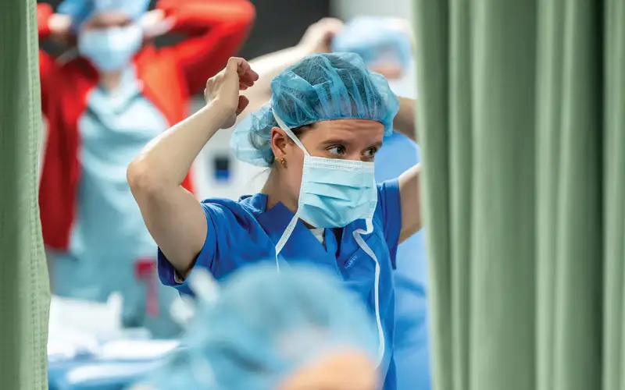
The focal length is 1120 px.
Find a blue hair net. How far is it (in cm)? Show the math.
Position in the image: (316, 101)
Endpoints: (232, 134), (382, 76)
Span in pixels = √((382 − 232)² + (134 − 76)²) = 161 px
Real span ≈ 20.8 cm
Depth = focal length × real span / span in pixels = 1120 × 20.8 / 161 = 144.7 cm
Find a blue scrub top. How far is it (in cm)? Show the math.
Position in the image: (112, 208)
Endpoints: (123, 323), (126, 70)
Span in pixels = √((126 − 123)² + (323 − 70)²) = 253 px
Real span ≈ 59.9 cm
Depth = focal length × real span / span in pixels = 1120 × 59.9 / 253 = 265.2 cm
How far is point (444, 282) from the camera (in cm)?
116.6
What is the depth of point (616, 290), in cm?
109.3
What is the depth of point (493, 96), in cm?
112.5
